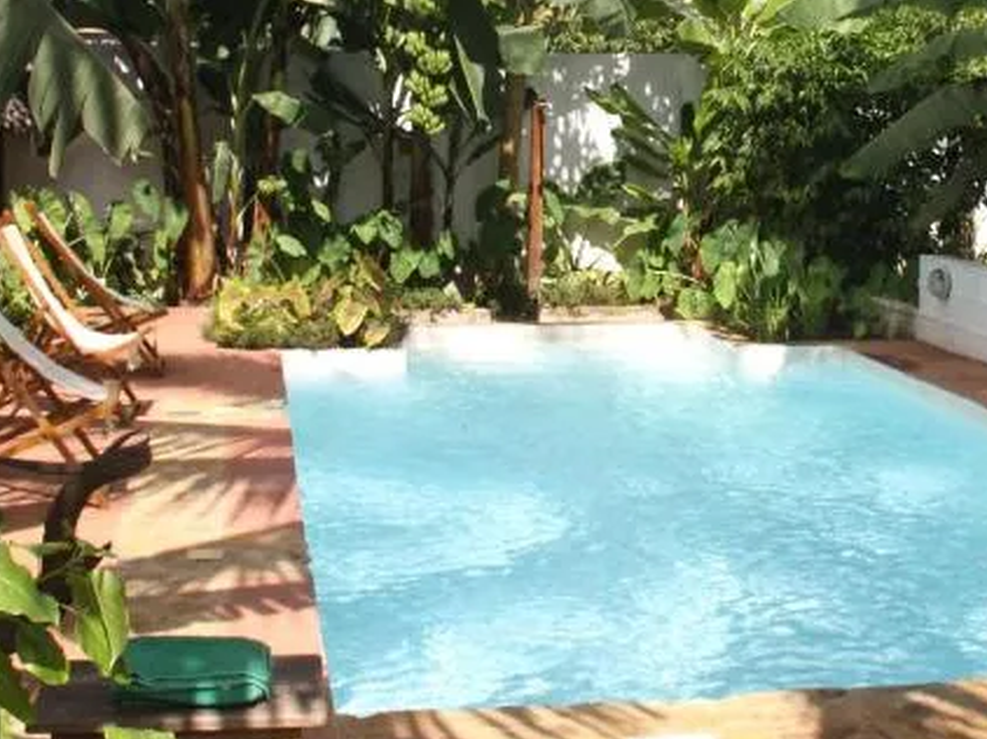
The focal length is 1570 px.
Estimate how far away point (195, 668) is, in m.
3.23
